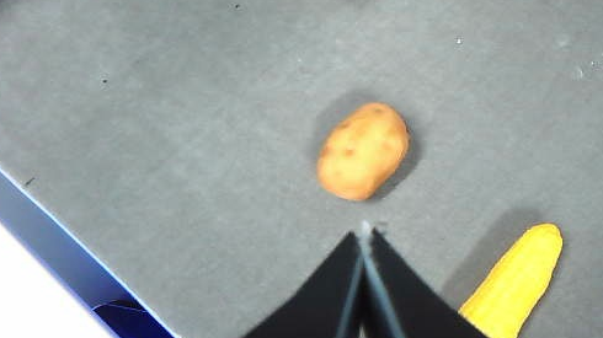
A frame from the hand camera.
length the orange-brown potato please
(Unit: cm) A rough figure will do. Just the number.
9
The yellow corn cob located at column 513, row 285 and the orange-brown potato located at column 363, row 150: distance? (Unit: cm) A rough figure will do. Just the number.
15
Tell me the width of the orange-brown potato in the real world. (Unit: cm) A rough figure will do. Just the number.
6
